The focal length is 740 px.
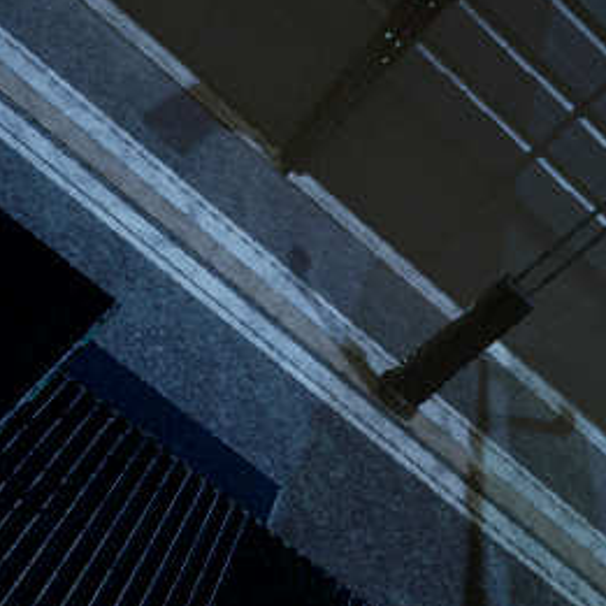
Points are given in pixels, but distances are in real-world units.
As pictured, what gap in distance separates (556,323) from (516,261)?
1574 mm

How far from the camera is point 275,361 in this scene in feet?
31.6

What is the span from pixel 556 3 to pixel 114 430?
12136 mm

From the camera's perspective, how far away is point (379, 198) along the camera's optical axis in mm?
14579

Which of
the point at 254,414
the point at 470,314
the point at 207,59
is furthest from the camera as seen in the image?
the point at 207,59

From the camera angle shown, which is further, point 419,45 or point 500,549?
point 419,45

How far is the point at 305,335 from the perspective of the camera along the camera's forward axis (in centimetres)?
1050

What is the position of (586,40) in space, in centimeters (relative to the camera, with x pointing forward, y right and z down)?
(1246, 457, -417)

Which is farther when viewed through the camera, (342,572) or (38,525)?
(342,572)

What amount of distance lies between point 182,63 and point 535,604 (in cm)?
1098

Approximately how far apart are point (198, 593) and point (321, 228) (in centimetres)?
1140

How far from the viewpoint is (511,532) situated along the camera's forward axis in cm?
1056

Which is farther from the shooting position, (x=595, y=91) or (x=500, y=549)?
(x=595, y=91)

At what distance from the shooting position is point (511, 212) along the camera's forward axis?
1413 centimetres

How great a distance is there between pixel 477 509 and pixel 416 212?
6246 mm

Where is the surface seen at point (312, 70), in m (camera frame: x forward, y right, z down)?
(13.82, 0.17, -4.13)

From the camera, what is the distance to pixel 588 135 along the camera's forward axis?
42.8ft

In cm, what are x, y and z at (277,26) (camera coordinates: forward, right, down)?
(1363, -46, -484)

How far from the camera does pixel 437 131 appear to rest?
13790mm

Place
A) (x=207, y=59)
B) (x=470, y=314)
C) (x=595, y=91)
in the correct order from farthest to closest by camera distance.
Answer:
(x=207, y=59) > (x=595, y=91) > (x=470, y=314)

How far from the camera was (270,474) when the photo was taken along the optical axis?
26.6 feet

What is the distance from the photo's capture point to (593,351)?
15.0 m

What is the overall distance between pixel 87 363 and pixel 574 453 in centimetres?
1301
